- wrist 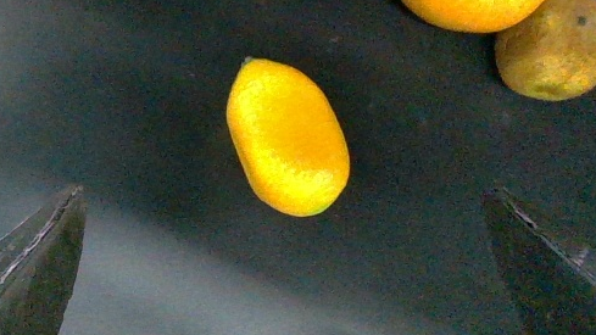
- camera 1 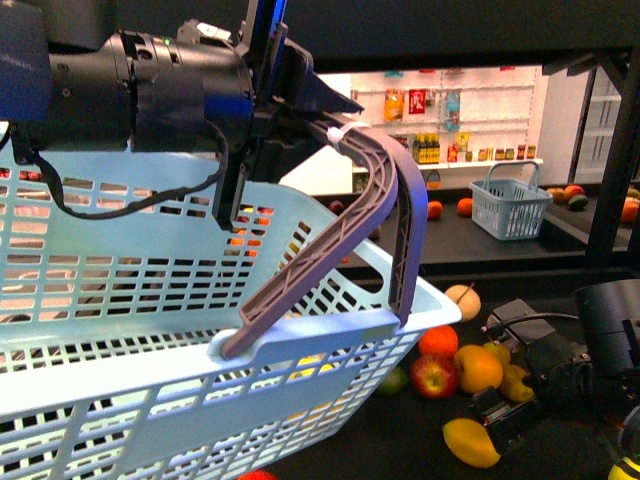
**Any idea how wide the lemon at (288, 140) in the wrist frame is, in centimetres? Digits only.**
5.0

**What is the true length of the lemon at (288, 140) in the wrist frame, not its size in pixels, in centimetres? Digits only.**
7.9

